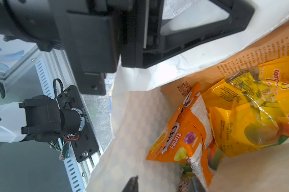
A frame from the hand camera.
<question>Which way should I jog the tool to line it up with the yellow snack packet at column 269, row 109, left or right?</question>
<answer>right</answer>
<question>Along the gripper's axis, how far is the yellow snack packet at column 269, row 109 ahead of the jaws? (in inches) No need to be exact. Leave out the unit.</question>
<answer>6</answer>
